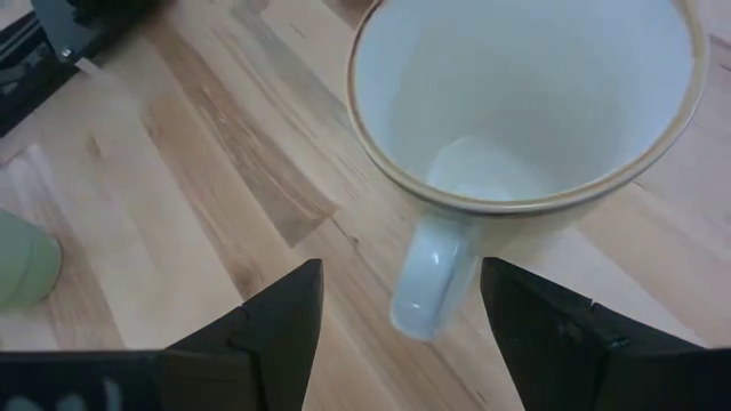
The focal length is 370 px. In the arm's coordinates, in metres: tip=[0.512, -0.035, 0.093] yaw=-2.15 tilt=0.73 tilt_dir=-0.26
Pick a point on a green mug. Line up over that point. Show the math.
Green mug: pixel (29, 247)
Where the gripper would land: (436, 298)
Gap right in the picture ≈ -0.278 m
Gap up in the picture ≈ 0.038 m
Picture right, in the arm's axes = (cos(yaw), sin(yaw)) = (cos(-2.15), sin(-2.15)) = (-0.547, -0.837)
Picture up, in the arm's axes = (-sin(yaw), cos(yaw)) = (0.837, -0.547)
Move = gap right × picture right + gap up × picture up = -0.278 × (-0.547, -0.837) + 0.038 × (0.837, -0.547) = (0.184, 0.212) m
Target = tip + move = (0.512, -0.035) + (0.184, 0.212) = (0.696, 0.177) m
Distance to move = √(0.184² + 0.212²) = 0.281 m
Lined up before moving (within 0.02 m)? 0.281 ≥ 0.02, so no
